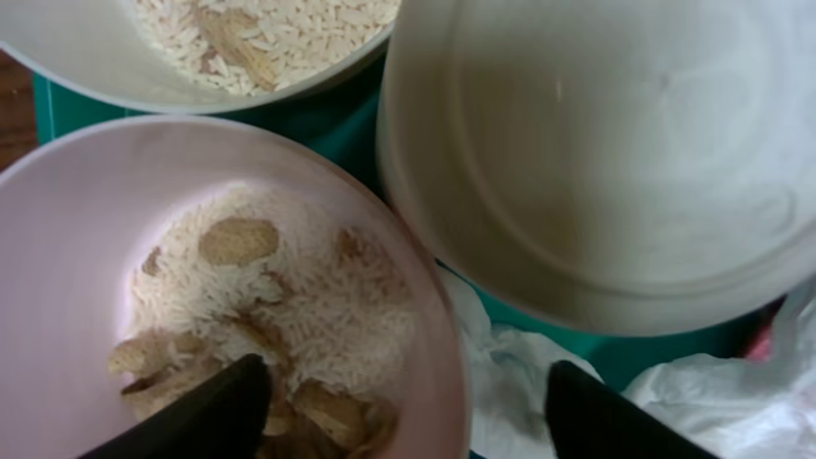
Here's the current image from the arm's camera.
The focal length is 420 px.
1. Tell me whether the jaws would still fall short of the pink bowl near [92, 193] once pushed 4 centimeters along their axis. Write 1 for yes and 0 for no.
0
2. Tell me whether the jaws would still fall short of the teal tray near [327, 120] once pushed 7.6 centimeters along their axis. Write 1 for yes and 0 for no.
0
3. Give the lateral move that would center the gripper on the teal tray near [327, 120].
left 0.024 meters
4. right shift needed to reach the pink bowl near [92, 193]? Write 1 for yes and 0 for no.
0
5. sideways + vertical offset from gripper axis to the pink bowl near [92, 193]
left 0.077 meters and up 0.036 meters
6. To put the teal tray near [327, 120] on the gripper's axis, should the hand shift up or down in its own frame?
up
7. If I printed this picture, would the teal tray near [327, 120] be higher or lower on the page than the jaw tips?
higher
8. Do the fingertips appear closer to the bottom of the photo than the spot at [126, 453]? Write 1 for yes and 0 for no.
0
